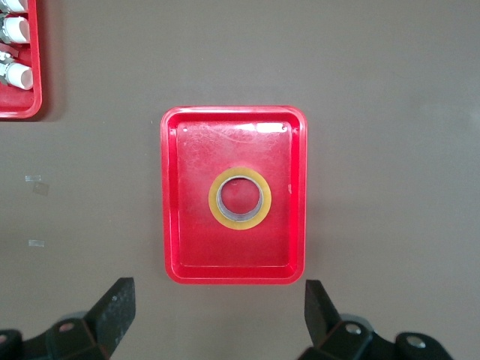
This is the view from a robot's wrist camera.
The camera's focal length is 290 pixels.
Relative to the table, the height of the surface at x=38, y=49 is 25 millimetres.
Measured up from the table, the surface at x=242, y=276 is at 26 millimetres.
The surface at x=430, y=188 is 0 millimetres above the table.
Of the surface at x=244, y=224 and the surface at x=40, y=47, the surface at x=40, y=47 is lower.
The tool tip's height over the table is 403 millimetres.
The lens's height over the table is 560 millimetres.
